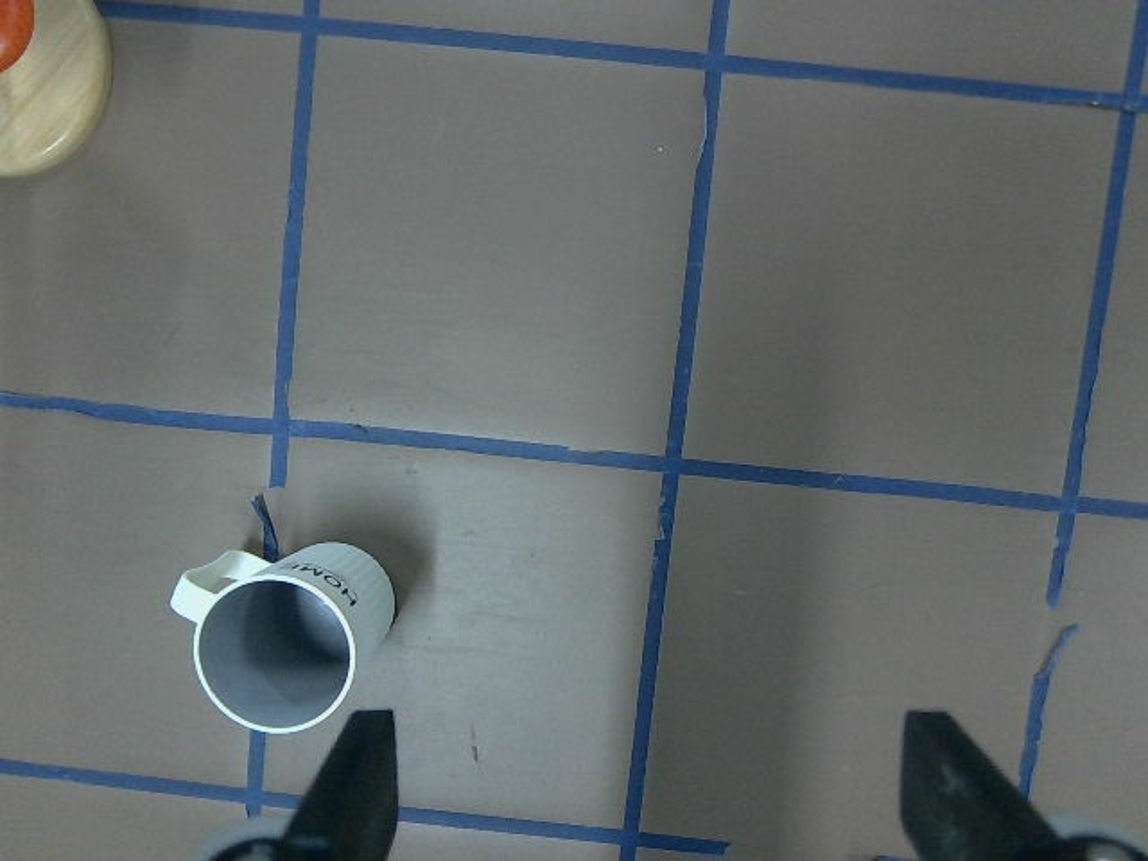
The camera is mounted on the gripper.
What's the grasp width for the cup?
A. 2.1 inches
B. 19.6 inches
C. 9.3 inches
D. 4.4 inches
D
